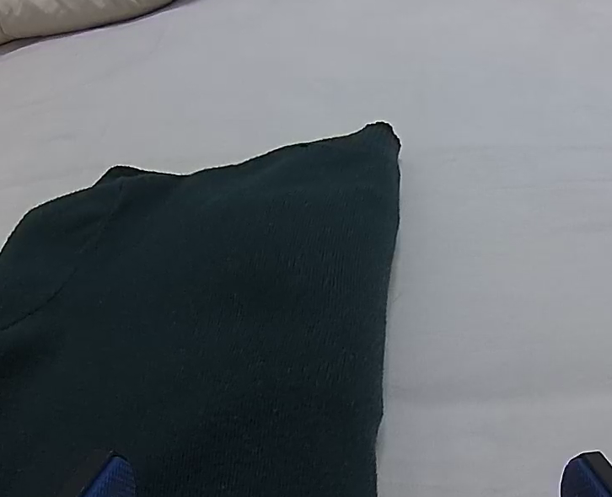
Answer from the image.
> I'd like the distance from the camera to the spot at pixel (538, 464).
About 0.190 m from the camera.
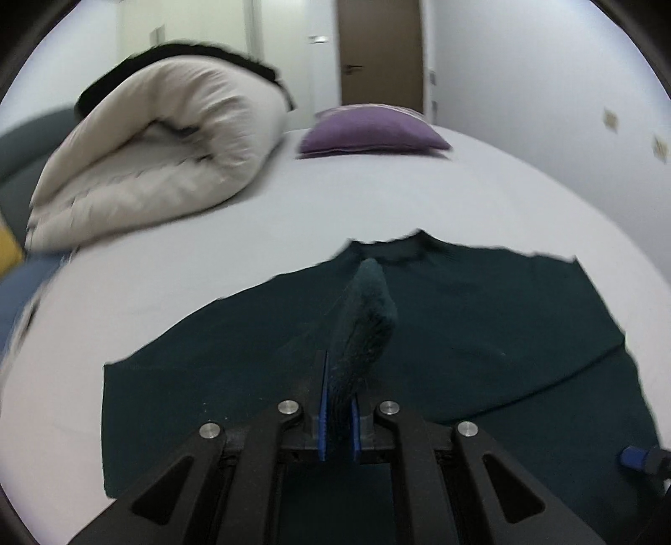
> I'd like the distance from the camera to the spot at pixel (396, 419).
About 0.069 m from the camera.
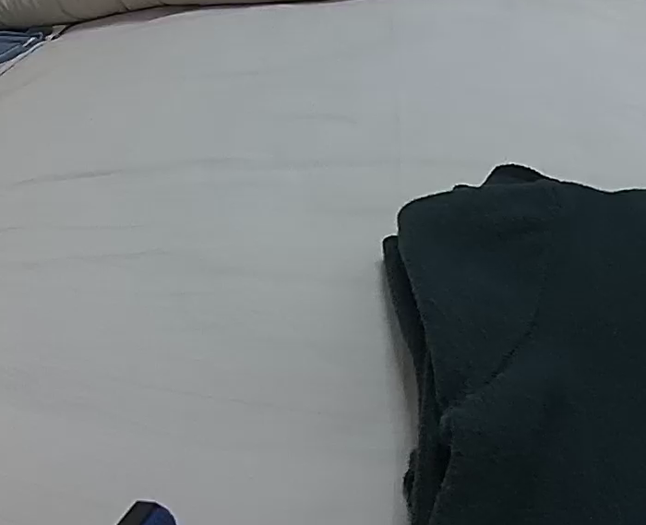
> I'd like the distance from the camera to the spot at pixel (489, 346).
About 0.238 m from the camera.
